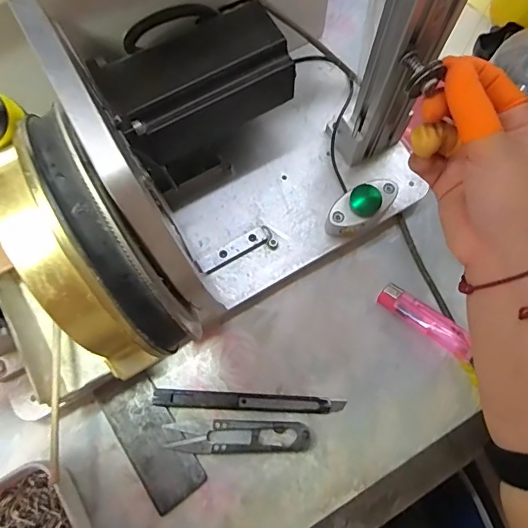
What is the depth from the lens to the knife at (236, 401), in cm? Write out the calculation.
Edges: (152, 398), (345, 406)
Real size across the line of sight ≈ 14.1 cm
Size in the image = √((345 - 152)² + (406 - 398)²) = 193 px
Focal length ≈ 440 px
Depth = focal length × real size / size in the image = 440 × 14.1 / 193 = 32.1 cm
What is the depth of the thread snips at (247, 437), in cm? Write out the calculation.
Edges: (167, 441), (312, 441)
Real size across the line of sight ≈ 10.3 cm
Size in the image = 312 - 167 = 145 px
Depth = focal length × real size / size in the image = 440 × 10.3 / 145 = 31.3 cm
